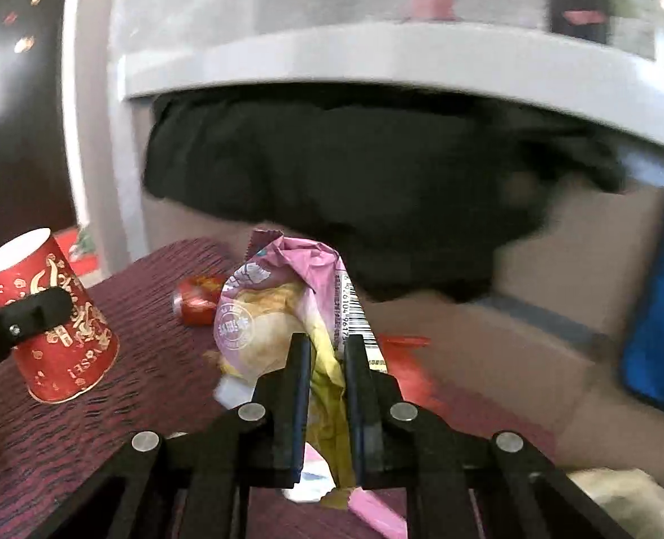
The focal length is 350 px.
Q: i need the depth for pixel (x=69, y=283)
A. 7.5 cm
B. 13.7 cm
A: B
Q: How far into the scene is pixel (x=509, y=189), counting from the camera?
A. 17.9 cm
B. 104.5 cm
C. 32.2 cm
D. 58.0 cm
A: A
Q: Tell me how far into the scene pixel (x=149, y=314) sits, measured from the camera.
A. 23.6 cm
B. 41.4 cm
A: B
